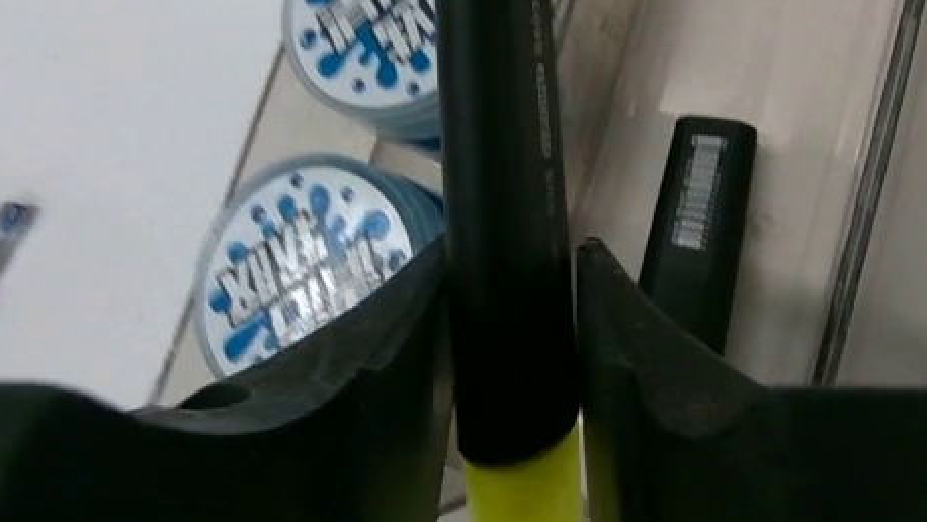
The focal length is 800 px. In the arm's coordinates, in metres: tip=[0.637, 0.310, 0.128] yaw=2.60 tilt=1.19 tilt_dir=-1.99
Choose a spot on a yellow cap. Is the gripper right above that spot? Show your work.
Yellow cap: pixel (523, 508)
Where the gripper would land: (516, 255)
Error right in the picture ≈ 0.005 m
Error up in the picture ≈ -0.043 m
Picture right, in the arm's axes = (cos(yaw), sin(yaw)) = (cos(2.60), sin(2.60)) = (-0.857, 0.516)
Picture up, in the arm's axes = (-sin(yaw), cos(yaw)) = (-0.516, -0.857)
Move = error right × picture right + error up × picture up = 0.005 × (-0.857, 0.516) + (-0.043) × (-0.516, -0.857) = (0.018, 0.039) m
New position = tip + move = (0.637, 0.310) + (0.018, 0.039) = (0.655, 0.349) m
Distance to move = √(0.018² + 0.039²) = 0.043 m
Lined up (within 0.02 m)? 0.043 ≥ 0.02, so no
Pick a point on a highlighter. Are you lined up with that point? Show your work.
Highlighter: pixel (500, 134)
Where the gripper would land: (516, 255)
Error right in the picture ≈ 0.008 m, ignoring height (the point only appears left of the landing spot because of the viewpoint)
Error up in the picture ≈ 0.013 m
Picture right, in the arm's axes = (cos(yaw), sin(yaw)) = (cos(2.60), sin(2.60)) = (-0.857, 0.516)
Picture up, in the arm's axes = (-sin(yaw), cos(yaw)) = (-0.516, -0.857)
Move = error right × picture right + error up × picture up = 0.008 × (-0.857, 0.516) + 0.013 × (-0.516, -0.857) = (-0.014, -0.007) m
New position = tip + move = (0.637, 0.310) + (-0.014, -0.007) = (0.623, 0.303) m
Distance to move = √((-0.014)² + (-0.007)²) = 0.016 m
Lined up (within 0.02 m)? 0.016 < 0.02, so yes
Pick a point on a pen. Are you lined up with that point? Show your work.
Pen: pixel (1, 235)
Where the gripper would land: (516, 255)
Error right in the picture ≈ -0.251 m
Error up in the picture ≈ 0.035 m
Picture right, in the arm's axes = (cos(yaw), sin(yaw)) = (cos(2.60), sin(2.60)) = (-0.857, 0.516)
Picture up, in the arm's axes = (-sin(yaw), cos(yaw)) = (-0.516, -0.857)
Move = error right × picture right + error up × picture up = -0.251 × (-0.857, 0.516) + 0.035 × (-0.516, -0.857) = (0.197, -0.160) m
New position = tip + move = (0.637, 0.310) + (0.197, -0.160) = (0.834, 0.150) m
Distance to move = √(0.197² + (-0.160)²) = 0.254 m
Lined up (within 0.02 m)? 0.254 ≥ 0.02, so no
